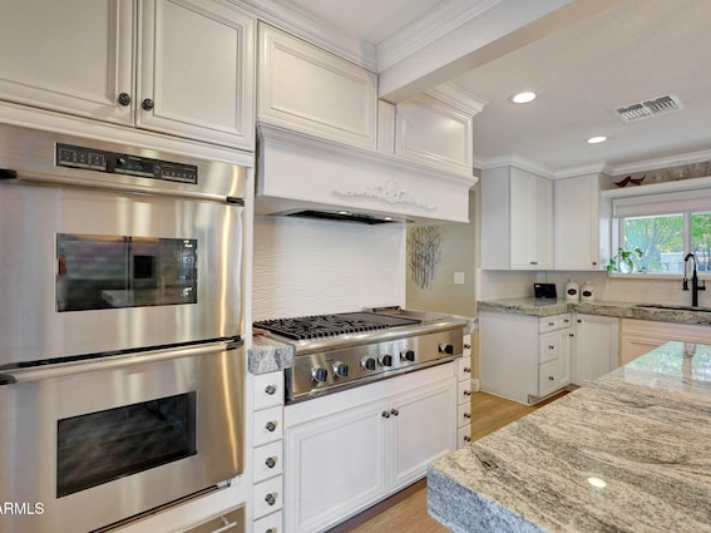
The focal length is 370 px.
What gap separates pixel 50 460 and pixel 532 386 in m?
3.44

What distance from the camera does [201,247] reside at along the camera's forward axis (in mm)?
1333

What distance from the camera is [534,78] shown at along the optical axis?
2.13 m

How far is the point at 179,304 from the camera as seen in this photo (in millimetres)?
1292

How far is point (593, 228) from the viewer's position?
3.80 metres

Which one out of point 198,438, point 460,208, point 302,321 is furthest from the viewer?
point 460,208

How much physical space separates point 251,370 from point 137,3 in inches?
51.9

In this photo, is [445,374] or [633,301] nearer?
[445,374]

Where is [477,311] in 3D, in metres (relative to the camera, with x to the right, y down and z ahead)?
(1.23, 0.45, 3.77)

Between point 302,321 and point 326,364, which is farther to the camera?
point 302,321

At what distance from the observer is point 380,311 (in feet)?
8.05

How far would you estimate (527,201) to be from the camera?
3772 mm

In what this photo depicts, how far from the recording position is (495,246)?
12.1 feet

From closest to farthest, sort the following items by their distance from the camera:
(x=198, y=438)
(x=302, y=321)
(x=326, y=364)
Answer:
(x=198, y=438)
(x=326, y=364)
(x=302, y=321)

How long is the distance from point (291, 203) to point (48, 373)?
1.06 meters

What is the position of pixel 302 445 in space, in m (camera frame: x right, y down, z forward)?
(-0.22, 0.76, 1.59)

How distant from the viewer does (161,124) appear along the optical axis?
126 centimetres

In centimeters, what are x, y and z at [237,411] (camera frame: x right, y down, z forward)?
(-44, 55, 141)

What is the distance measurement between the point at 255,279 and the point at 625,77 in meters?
2.33

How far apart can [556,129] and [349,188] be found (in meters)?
2.04

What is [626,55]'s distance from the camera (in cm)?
189

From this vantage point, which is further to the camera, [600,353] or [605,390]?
[600,353]

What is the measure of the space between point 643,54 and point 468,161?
3.19ft
